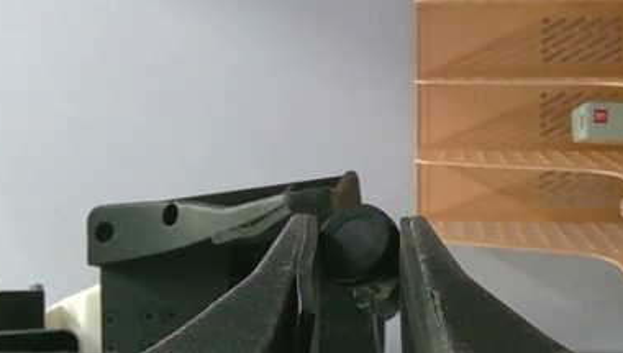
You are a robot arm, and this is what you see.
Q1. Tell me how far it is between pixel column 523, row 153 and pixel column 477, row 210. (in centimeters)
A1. approximately 8.7 cm

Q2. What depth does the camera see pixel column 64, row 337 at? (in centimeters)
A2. approximately 28.2 cm

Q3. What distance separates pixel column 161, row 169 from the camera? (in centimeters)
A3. approximately 88.0 cm

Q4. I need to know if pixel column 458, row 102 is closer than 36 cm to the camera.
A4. no

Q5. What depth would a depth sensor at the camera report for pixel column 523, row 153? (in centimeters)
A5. approximately 74.1 cm

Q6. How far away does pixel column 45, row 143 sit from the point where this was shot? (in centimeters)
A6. approximately 90.3 cm

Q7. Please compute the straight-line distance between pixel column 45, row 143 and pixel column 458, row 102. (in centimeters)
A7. approximately 50.7 cm

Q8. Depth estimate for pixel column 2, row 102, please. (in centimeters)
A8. approximately 90.3 cm

